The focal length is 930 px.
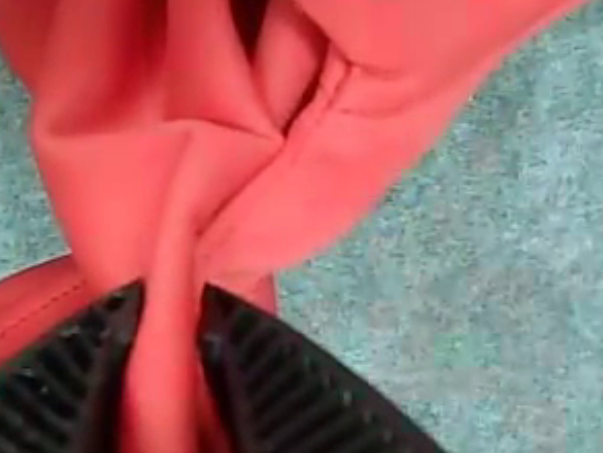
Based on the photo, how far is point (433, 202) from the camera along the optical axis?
0.785 ft

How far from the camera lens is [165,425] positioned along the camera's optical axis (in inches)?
4.64

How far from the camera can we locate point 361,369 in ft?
0.863

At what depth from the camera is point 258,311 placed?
127 millimetres

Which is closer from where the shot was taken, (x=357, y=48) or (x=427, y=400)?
(x=357, y=48)

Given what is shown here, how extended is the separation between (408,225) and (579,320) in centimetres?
5.7

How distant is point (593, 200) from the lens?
0.799ft

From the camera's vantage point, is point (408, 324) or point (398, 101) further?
point (408, 324)

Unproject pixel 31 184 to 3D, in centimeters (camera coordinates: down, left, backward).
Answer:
(-1.0, 6.6, -22.6)

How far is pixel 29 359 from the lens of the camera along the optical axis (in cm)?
11.1

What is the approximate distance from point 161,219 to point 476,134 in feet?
0.372

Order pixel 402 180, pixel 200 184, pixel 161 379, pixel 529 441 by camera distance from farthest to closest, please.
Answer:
pixel 529 441
pixel 402 180
pixel 200 184
pixel 161 379

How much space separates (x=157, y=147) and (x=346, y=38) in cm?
3.3

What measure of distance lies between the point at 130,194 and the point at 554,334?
15.7 centimetres

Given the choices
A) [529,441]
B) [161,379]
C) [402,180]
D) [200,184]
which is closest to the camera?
[161,379]

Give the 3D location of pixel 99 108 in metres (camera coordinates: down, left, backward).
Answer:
(-0.019, 0.032, -0.147)

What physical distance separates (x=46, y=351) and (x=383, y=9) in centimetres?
7.0

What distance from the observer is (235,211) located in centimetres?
14.6

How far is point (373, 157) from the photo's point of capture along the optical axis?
0.157m

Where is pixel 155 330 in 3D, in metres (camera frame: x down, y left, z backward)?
(0.014, 0.019, -0.124)

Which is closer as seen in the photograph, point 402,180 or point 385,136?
point 385,136

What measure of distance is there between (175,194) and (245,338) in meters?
0.029

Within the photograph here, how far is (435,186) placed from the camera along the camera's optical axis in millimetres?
237
